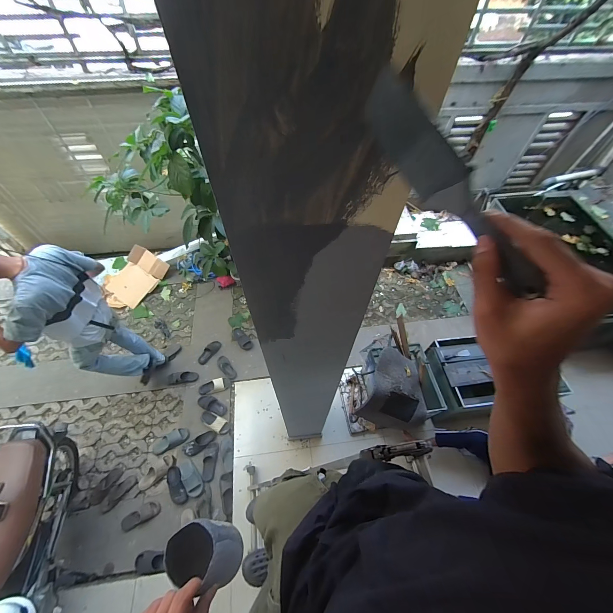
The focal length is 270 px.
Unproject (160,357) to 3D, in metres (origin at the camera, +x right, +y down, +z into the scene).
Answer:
(-1.241, 0.435, 2.307)

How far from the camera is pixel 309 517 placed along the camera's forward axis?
0.506 metres

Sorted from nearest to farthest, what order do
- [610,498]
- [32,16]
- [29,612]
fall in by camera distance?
[610,498] < [29,612] < [32,16]

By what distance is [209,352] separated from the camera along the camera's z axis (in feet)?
8.142

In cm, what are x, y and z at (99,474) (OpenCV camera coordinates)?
(-148.4, 120.7, 195.5)

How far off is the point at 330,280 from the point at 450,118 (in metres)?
2.493

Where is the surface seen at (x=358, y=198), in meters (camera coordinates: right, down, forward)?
(0.070, -0.146, 0.367)

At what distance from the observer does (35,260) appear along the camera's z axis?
1318 millimetres

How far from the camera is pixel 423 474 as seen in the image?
673 millimetres

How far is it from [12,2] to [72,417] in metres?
2.735

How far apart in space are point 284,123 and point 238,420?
88.70 inches

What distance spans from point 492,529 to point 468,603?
5.3cm

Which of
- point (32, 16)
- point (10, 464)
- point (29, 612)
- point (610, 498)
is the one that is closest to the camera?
point (610, 498)

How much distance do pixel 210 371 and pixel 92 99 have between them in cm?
219.8

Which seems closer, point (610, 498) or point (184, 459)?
point (610, 498)

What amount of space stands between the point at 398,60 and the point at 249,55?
13.4 centimetres

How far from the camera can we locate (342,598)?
1.003 ft

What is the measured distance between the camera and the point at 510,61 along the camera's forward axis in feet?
6.317

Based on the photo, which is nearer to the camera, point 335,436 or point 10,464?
point 10,464

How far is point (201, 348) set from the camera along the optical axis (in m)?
2.500

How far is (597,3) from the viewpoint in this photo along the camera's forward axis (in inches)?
60.32

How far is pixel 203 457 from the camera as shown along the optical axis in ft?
6.654

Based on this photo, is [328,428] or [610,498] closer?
[610,498]
